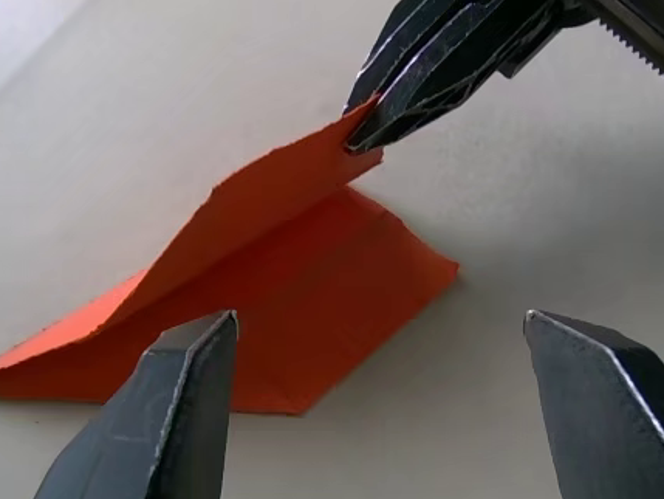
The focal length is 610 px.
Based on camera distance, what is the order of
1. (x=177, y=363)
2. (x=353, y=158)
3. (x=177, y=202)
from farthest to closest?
(x=177, y=202) > (x=353, y=158) > (x=177, y=363)

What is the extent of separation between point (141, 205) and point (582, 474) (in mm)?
181

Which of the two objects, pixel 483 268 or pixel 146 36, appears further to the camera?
pixel 146 36

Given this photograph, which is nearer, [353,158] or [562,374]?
[562,374]

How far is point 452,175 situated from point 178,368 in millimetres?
187

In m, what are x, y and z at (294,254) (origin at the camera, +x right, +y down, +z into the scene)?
(-0.012, 0.002, 0.206)

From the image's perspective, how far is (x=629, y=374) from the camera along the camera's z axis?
7.0 cm

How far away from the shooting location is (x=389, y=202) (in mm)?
229

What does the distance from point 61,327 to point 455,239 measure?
134 mm

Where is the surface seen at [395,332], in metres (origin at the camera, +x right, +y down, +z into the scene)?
(0.020, 0.026, 0.191)

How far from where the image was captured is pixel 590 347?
0.078 metres

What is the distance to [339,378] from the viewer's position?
179mm

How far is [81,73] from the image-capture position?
0.271 meters

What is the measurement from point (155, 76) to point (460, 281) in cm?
16.2

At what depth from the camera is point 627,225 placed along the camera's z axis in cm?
22.9

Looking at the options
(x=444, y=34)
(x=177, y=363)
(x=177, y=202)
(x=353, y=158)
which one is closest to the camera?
(x=177, y=363)

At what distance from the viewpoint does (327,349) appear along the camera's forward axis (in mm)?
185

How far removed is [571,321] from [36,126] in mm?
226

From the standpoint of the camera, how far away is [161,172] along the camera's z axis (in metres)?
0.233

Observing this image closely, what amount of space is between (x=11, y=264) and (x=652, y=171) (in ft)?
0.801

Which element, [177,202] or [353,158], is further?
[177,202]

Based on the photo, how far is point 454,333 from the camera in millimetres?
192

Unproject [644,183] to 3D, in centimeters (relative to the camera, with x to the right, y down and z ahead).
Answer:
(12.5, -2.6, 24.5)
